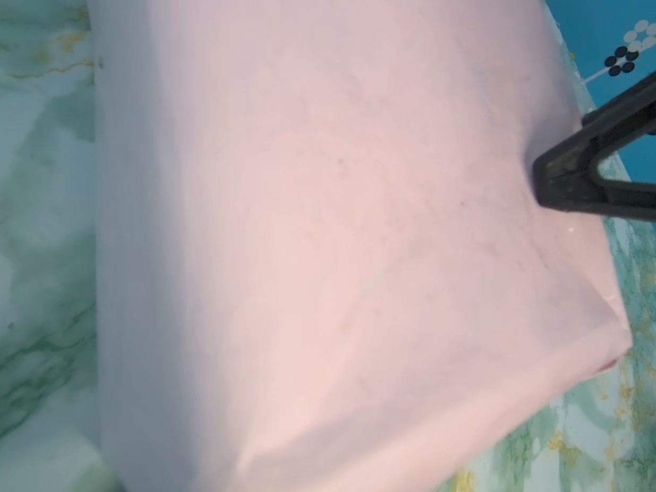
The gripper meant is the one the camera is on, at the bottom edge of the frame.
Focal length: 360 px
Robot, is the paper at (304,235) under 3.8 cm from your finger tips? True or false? false
